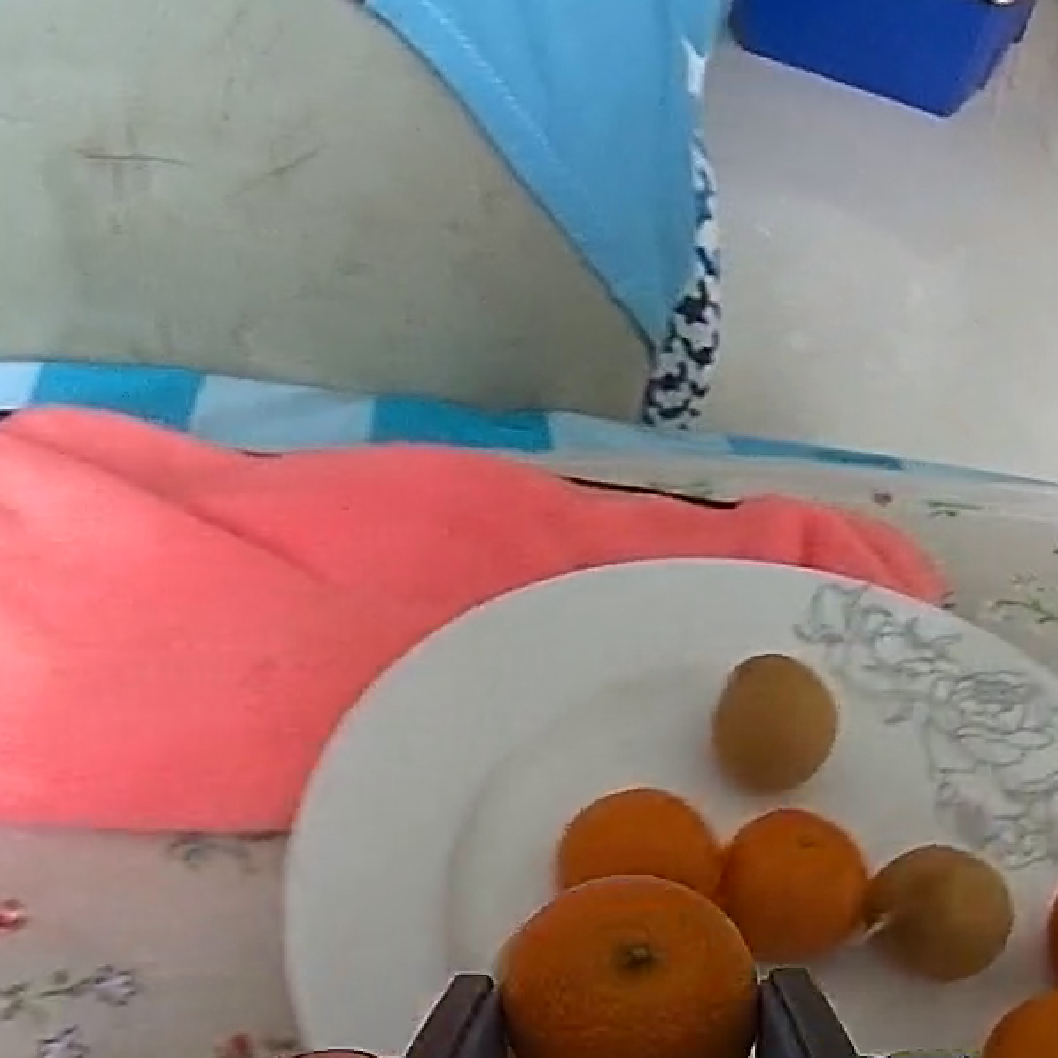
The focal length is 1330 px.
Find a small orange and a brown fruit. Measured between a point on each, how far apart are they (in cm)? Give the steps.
Small orange: pixel (624, 993), depth ≈ 13.9 cm
Brown fruit: pixel (940, 913), depth ≈ 25.4 cm
Gap in the image plane ≈ 6.2 cm
Depth gap = 25.4 − 13.9 = 11.5 cm
Total distance = √(gap in the image plane² + depth gap²) = √(6.2² + 11.5²) = 13.1 cm
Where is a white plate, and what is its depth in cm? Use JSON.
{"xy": [575, 688], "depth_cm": 30.1}
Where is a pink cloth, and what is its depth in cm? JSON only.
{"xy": [112, 624], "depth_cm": 27.1}
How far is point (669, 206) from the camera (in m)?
0.381
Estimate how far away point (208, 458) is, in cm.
33.6
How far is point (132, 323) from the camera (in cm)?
39.9
